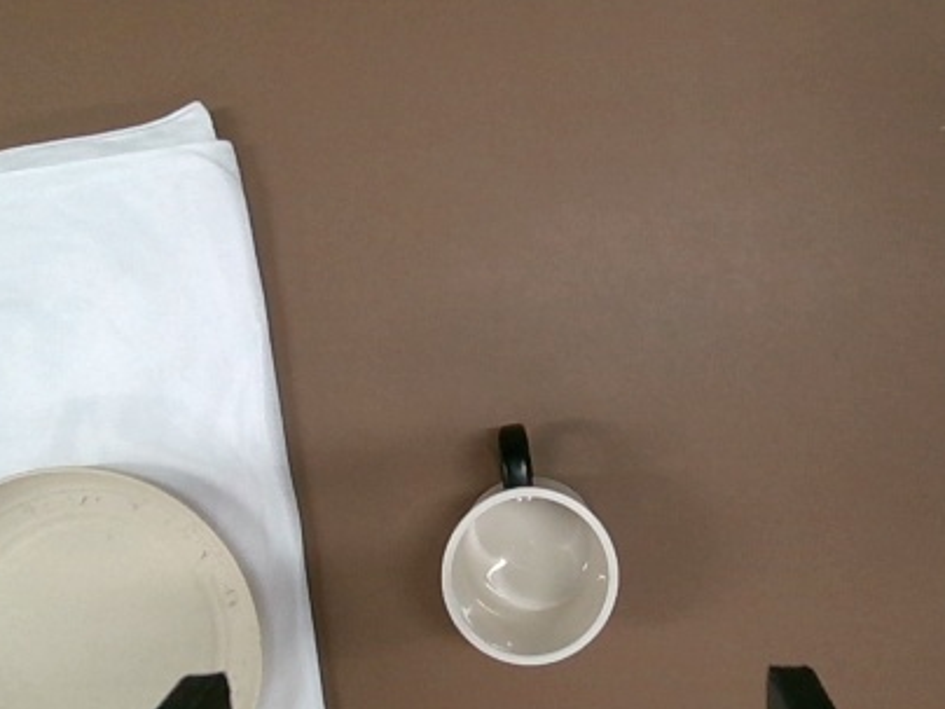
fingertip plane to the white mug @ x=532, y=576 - 38.9 centimetres
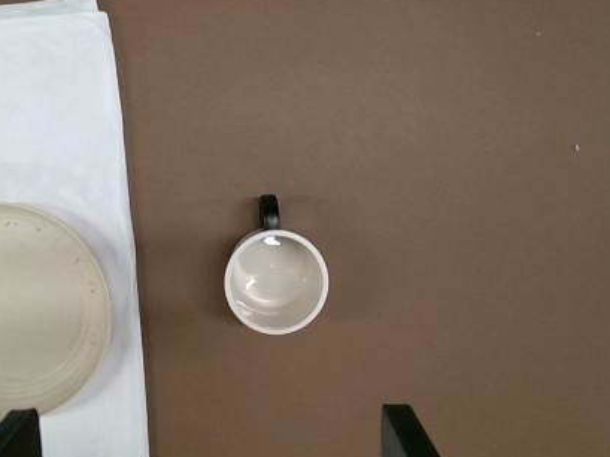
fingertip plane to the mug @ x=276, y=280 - 43.5 centimetres
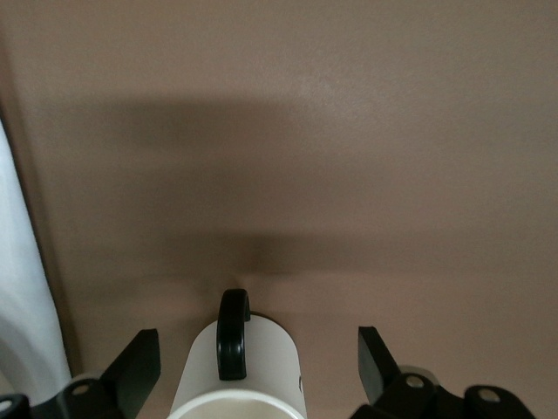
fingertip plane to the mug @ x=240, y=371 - 2.7 centimetres
